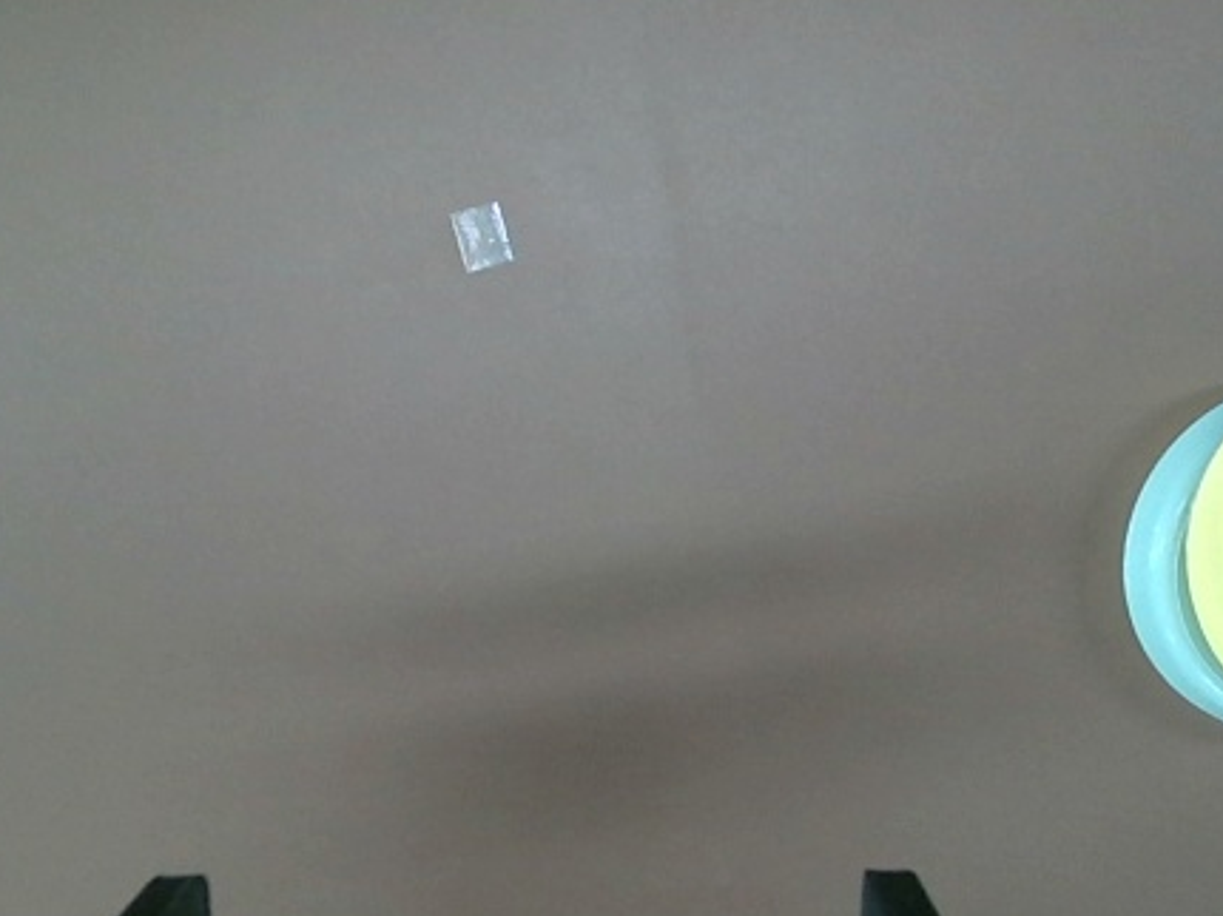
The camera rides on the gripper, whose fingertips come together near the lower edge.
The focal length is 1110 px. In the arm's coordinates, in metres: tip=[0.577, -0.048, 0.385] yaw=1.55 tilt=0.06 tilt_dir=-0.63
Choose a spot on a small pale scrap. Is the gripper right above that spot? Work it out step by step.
Small pale scrap: pixel (479, 229)
Spot straight below the gripper: (614, 497)
Error right in the picture ≈ -0.063 m
Error up in the picture ≈ 0.132 m
Picture right, in the arm's axes = (cos(yaw), sin(yaw)) = (cos(1.55), sin(1.55)) = (0.021, 1.000)
Picture up, in the arm's axes = (-sin(yaw), cos(yaw)) = (-1.000, 0.021)
Move = error right × picture right + error up × picture up = -0.063 × (0.021, 1.000) + 0.132 × (-1.000, 0.021) = (-0.133, -0.060) m
New position = tip + move = (0.577, -0.048) + (-0.133, -0.060) = (0.444, -0.108) m
Length of the move = √((-0.133)² + (-0.060)²) = 0.146 m
Lined up (within 0.02 m)? 0.146 ≥ 0.02, so no
